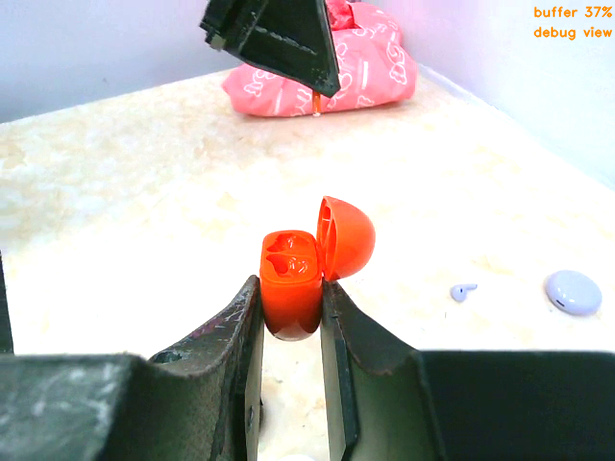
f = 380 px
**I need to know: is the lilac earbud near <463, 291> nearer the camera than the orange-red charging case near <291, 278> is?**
no

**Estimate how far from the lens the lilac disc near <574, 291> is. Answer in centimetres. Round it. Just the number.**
37

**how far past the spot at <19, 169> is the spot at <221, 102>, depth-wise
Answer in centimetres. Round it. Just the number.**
13

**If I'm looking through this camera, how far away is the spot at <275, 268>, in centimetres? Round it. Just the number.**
13

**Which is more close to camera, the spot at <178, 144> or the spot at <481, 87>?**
spot at <178, 144>

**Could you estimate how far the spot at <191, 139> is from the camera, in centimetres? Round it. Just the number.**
55

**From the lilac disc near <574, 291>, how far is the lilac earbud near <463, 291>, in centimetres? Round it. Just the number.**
11

